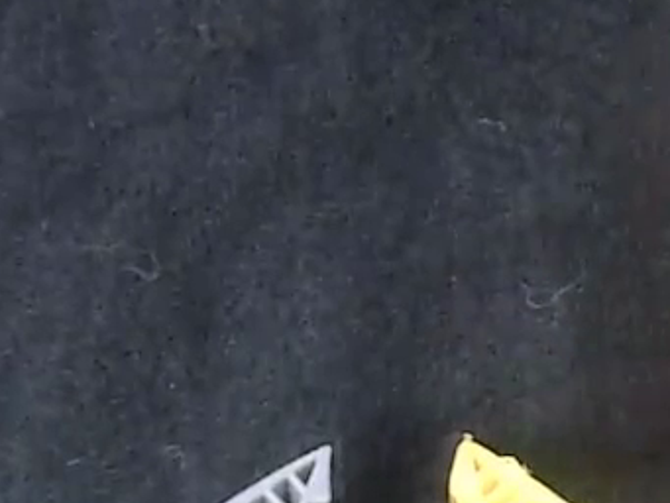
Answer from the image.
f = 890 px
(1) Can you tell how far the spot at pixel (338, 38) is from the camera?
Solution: Approximately 15.2 cm.
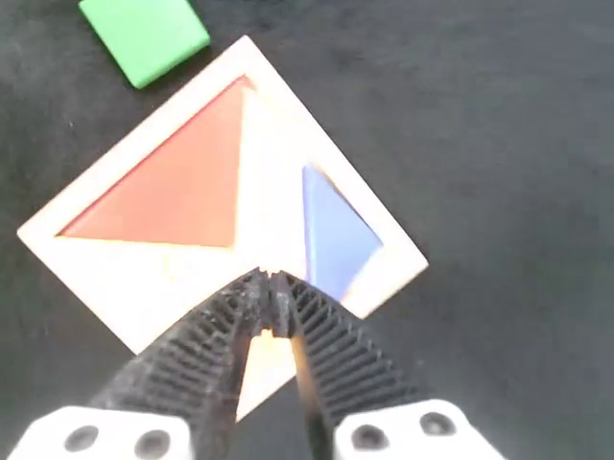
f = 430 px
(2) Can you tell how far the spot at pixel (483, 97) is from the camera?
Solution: Approximately 19.4 cm.
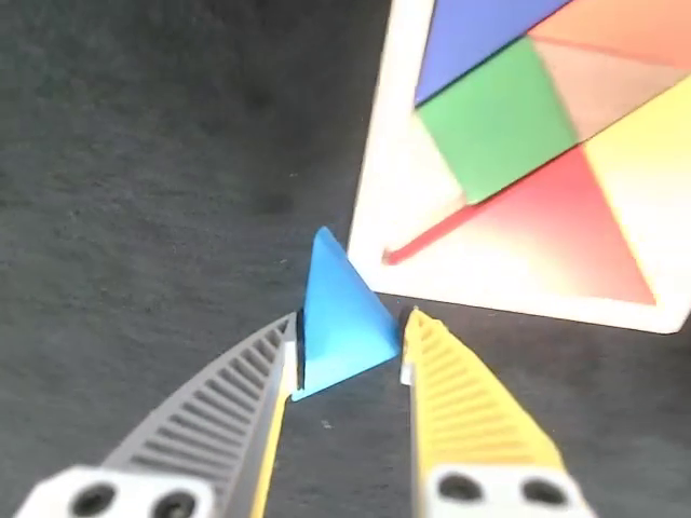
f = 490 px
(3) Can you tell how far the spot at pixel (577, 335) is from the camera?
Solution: Approximately 18.3 cm.
